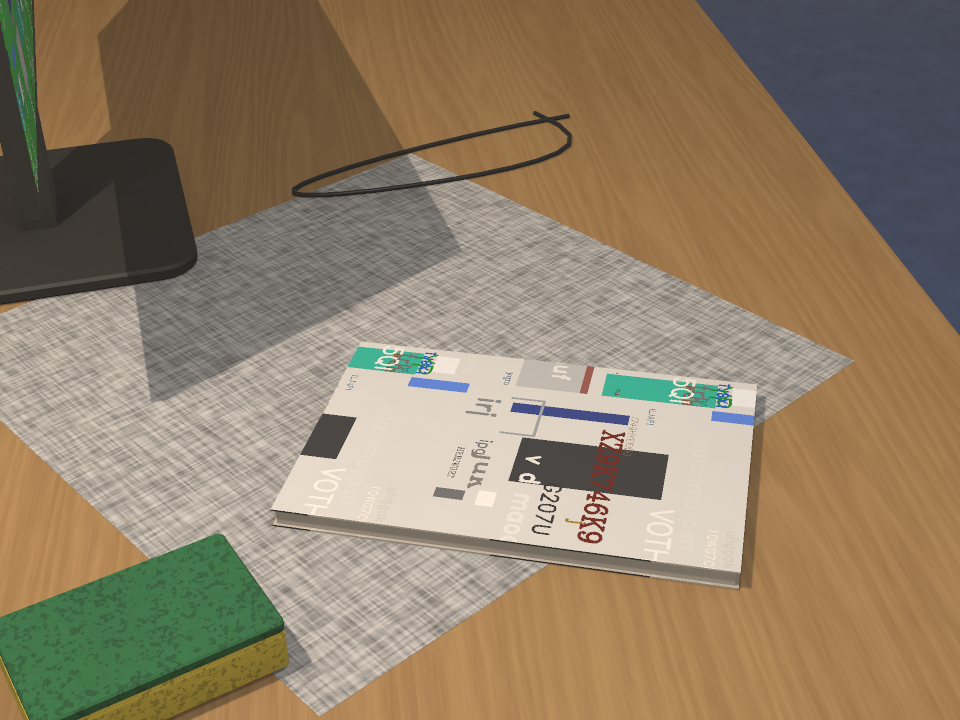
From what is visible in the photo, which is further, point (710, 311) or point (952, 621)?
point (710, 311)

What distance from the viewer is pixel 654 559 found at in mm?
650

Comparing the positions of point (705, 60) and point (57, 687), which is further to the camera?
point (705, 60)

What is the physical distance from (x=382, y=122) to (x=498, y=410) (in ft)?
1.426

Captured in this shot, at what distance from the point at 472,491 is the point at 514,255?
26.9cm

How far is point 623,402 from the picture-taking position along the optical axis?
75.8 cm

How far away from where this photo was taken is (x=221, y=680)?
0.590 meters

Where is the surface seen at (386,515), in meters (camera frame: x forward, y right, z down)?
(0.680, -0.047, 0.078)

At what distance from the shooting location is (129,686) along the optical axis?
1.851 feet

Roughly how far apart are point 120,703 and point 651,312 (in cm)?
42.9

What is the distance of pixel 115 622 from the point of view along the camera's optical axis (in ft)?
1.954

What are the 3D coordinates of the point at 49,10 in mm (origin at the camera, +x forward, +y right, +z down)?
(1360, -434, -352)

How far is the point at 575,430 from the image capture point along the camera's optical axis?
73.7cm

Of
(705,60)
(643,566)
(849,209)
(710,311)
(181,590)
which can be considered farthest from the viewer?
(705,60)

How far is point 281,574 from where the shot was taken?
0.661 m

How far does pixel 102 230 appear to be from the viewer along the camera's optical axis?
37.09 inches

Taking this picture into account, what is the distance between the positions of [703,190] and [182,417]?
1.434ft
